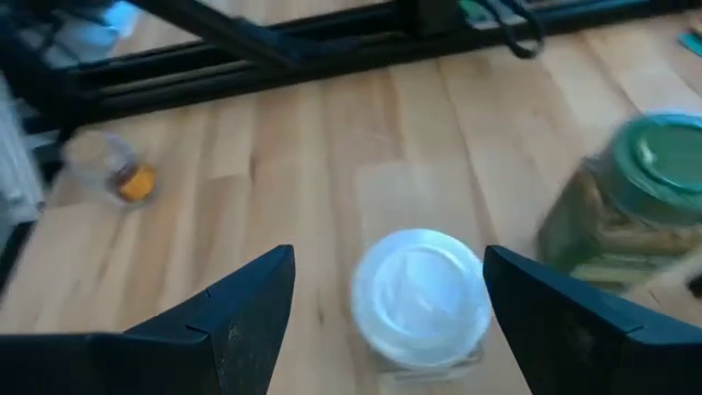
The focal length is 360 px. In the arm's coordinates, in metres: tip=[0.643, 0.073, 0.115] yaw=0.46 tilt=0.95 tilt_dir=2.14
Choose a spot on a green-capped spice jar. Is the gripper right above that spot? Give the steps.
Green-capped spice jar: at (622, 224)
Spot straight below the gripper: (394, 272)
Offset right in the image ~ 0.088 m
Offset up in the image ~ 0.021 m
Image right, in the arm's axes = (cos(yaw), sin(yaw)) = (cos(0.46), sin(0.46)) = (0.896, 0.444)
Image up, in the arm's axes = (-sin(yaw), cos(yaw)) = (-0.444, 0.896)
Move = offset right * image right + offset up * image up = 0.088 * (0.896, 0.444) + 0.021 * (-0.444, 0.896) = (0.070, 0.058) m
Goal = tip + move = (0.643, 0.073) + (0.070, 0.058) = (0.713, 0.131) m
Distance to move = sqrt(0.070**2 + 0.058**2) = 0.091 m
Lined up (within 0.02 m)? 0.091 >= 0.02, so no
